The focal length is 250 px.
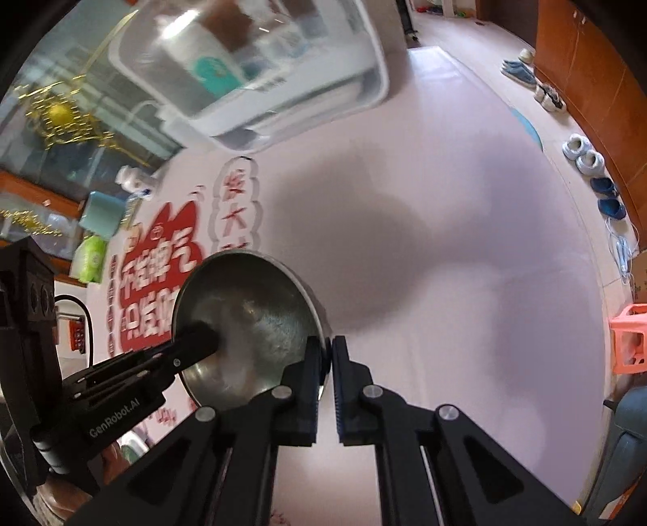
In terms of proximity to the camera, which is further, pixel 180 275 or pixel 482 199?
pixel 180 275

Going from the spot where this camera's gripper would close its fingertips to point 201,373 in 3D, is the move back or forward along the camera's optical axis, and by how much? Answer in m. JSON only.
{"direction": "forward", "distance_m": 0.020}

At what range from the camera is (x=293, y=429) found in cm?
6.7

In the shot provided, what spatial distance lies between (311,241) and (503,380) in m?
0.24

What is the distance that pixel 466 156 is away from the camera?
8.50 inches

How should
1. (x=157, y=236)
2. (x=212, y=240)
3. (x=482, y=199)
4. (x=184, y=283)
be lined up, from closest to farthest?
1. (x=184, y=283)
2. (x=482, y=199)
3. (x=212, y=240)
4. (x=157, y=236)

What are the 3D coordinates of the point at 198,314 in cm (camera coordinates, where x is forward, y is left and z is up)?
(15.5, 8.7, -2.5)

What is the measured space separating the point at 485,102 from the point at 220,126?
1.141 ft

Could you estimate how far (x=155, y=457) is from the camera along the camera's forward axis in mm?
43

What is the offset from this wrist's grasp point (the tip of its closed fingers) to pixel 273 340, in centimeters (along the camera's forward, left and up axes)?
(1.7, 3.2, -0.1)

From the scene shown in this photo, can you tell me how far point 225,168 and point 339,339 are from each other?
0.35 metres

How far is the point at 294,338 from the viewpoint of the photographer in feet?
0.45

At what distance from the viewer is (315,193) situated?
275 mm

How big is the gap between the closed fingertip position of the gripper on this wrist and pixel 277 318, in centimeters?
3.6

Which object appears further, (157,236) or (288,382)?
(157,236)

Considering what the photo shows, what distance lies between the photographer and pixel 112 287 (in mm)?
452

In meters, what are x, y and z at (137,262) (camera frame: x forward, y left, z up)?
(0.409, 0.393, 0.034)

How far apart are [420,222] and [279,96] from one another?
207 mm

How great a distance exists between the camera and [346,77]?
0.21 m

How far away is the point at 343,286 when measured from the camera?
0.792 ft

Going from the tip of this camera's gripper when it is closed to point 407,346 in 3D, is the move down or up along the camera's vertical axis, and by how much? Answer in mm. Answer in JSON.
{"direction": "down", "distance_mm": 25}

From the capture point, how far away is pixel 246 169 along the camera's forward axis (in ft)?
1.08

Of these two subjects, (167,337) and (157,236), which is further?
(157,236)

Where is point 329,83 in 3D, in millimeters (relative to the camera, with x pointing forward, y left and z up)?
(211, -6, 217)

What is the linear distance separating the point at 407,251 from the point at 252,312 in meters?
0.15

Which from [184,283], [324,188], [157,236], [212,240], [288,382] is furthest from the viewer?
[157,236]

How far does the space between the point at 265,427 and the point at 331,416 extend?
0.611 ft
